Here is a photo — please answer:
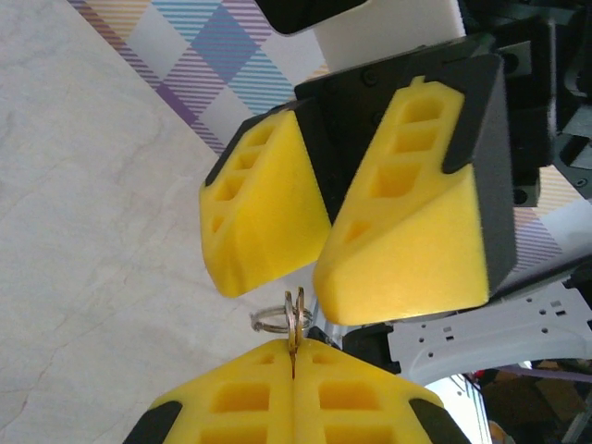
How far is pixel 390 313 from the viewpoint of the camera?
7.5 centimetres

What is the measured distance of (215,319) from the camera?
1.480 feet

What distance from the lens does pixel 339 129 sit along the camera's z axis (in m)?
0.139

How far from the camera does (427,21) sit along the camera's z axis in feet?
0.379

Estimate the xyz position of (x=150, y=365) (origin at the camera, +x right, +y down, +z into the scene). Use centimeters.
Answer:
(-14.1, 14.3, 36.2)

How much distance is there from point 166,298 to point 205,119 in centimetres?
38.1

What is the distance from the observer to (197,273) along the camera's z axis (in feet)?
1.535

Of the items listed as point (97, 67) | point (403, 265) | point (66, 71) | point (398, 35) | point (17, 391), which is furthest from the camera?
point (97, 67)

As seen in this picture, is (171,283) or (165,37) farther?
(165,37)

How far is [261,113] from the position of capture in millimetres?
643

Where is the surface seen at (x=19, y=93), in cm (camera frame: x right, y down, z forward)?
(-31.3, -15.0, 41.6)

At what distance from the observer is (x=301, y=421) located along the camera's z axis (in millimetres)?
57

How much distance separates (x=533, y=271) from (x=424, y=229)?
2.424 feet

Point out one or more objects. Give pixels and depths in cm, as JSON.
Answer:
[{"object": "key", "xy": [294, 336], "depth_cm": 8.7}]

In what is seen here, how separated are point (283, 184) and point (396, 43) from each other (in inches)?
2.44

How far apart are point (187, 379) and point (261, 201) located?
13.35 inches

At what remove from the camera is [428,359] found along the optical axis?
381 mm
